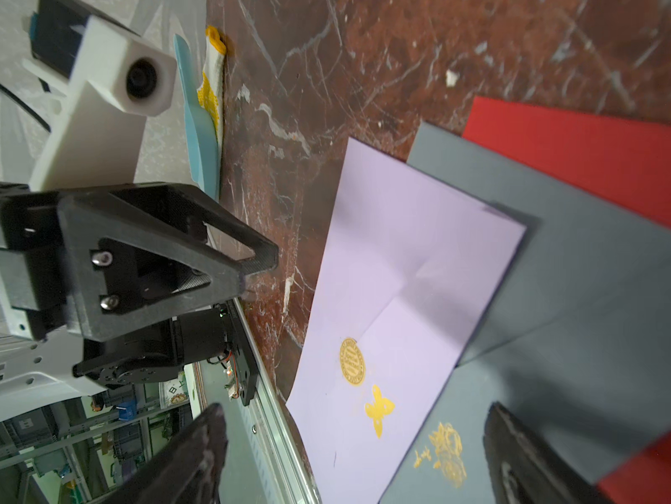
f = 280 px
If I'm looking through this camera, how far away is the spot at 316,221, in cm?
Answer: It's 20.3 cm away.
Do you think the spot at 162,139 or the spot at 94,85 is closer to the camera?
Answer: It's the spot at 94,85.
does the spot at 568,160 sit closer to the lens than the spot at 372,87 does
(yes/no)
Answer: Yes.
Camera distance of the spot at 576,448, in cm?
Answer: It's 7.8 cm away.
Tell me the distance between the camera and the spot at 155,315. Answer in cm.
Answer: Somewhere near 14.7 cm.
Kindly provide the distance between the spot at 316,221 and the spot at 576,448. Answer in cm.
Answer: Looks like 16.7 cm.
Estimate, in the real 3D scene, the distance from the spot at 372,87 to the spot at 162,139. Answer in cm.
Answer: Roughly 52.9 cm.
